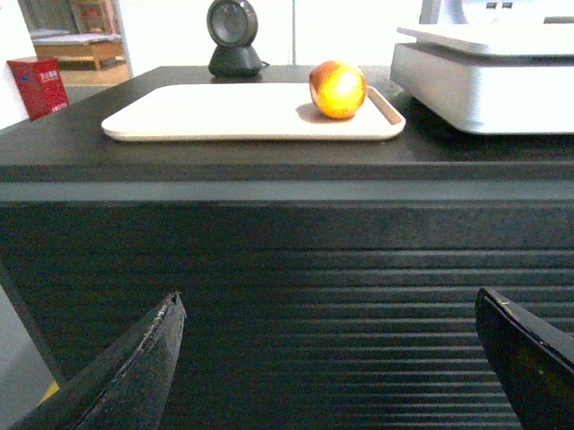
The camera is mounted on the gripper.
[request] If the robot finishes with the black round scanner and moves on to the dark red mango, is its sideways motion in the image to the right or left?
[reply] right
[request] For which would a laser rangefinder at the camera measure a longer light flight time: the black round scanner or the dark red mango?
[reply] the black round scanner
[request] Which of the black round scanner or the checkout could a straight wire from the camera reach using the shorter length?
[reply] the checkout
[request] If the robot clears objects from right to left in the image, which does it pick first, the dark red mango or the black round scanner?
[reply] the dark red mango
